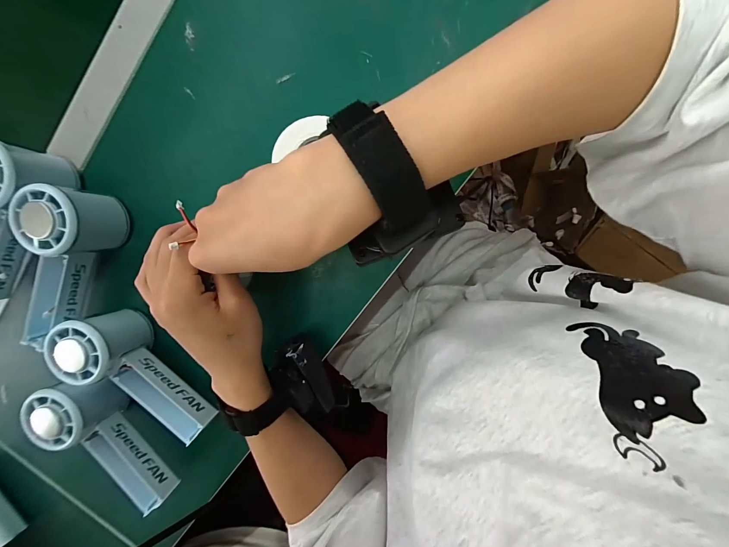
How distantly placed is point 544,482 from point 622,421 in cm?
4.9

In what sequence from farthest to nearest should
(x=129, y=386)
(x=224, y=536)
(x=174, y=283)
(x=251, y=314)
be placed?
(x=224, y=536) > (x=129, y=386) > (x=251, y=314) > (x=174, y=283)

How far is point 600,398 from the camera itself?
13.6 cm

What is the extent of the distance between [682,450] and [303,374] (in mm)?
223

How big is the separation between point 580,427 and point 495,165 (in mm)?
714

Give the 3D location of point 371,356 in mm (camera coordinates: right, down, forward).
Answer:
(10, 123, 456)

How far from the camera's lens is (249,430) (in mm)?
240

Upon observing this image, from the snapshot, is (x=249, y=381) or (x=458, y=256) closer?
(x=249, y=381)

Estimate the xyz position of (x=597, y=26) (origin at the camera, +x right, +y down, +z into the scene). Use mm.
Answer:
(88, -93, 116)

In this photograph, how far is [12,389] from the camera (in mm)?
358

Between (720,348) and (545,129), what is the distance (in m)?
0.120

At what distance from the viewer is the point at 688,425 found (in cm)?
11.0

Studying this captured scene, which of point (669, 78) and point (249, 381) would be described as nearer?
point (669, 78)

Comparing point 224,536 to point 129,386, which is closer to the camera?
point 129,386

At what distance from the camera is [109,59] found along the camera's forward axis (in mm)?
283

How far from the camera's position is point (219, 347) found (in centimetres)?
21.1

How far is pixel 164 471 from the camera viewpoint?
1.018 ft

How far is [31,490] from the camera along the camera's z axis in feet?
1.172

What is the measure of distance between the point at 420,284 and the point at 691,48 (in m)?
0.376

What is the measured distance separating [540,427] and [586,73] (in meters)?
0.169

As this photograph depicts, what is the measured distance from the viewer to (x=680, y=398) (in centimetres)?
11.9

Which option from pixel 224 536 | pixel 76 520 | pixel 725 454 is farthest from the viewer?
pixel 224 536

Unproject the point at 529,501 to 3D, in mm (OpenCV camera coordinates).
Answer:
(83, 114, 154)
